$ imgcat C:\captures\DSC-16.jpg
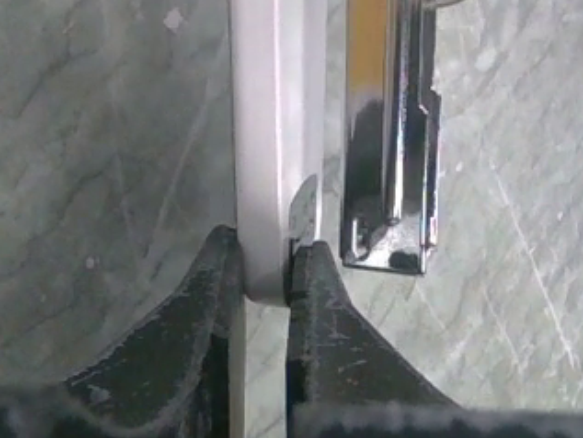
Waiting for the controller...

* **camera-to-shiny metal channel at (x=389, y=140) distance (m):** 0.13
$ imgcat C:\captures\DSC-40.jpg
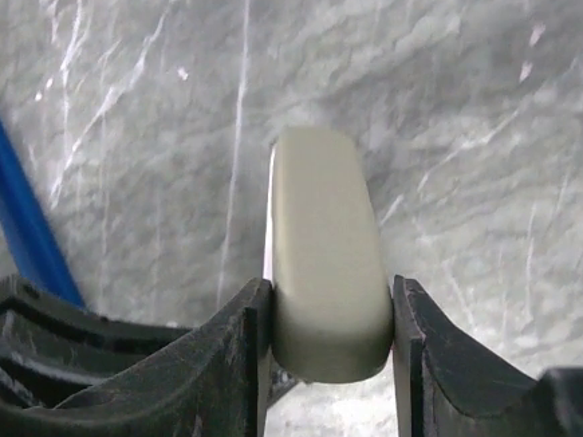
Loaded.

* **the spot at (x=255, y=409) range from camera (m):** 0.12
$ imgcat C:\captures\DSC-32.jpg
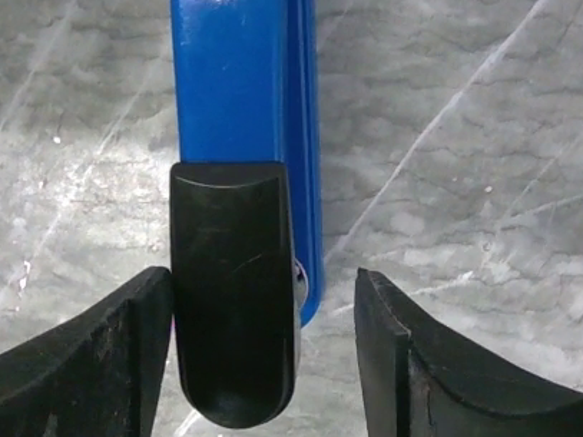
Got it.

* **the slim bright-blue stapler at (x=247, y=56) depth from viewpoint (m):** 0.13
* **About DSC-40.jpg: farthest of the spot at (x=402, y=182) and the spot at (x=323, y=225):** spot at (x=402, y=182)
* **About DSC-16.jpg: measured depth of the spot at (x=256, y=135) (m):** 0.12
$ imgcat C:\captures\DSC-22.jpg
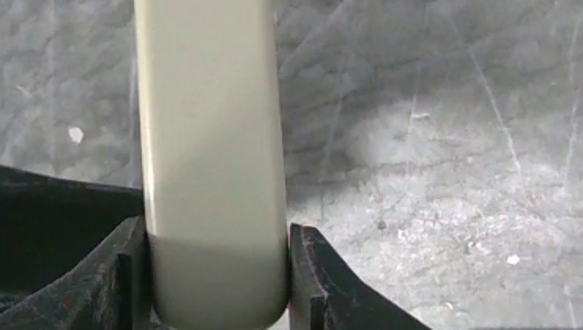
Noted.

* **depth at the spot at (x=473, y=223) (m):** 0.19
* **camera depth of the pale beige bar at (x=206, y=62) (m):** 0.13
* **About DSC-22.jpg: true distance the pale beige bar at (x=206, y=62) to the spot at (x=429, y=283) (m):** 0.11
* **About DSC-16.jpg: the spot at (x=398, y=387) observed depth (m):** 0.08
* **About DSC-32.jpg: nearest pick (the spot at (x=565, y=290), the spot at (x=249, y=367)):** spot at (x=249, y=367)
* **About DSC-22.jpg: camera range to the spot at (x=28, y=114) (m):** 0.26
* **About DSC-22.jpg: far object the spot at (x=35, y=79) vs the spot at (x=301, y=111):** spot at (x=35, y=79)
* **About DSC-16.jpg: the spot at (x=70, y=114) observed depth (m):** 0.14
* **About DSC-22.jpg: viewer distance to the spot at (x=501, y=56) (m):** 0.17
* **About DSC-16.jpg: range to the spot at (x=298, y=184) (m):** 0.13
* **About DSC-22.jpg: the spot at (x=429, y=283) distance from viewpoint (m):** 0.20
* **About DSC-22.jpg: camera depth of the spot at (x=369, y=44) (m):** 0.19
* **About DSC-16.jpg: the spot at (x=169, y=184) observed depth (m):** 0.16
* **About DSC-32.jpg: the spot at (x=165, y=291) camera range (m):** 0.14
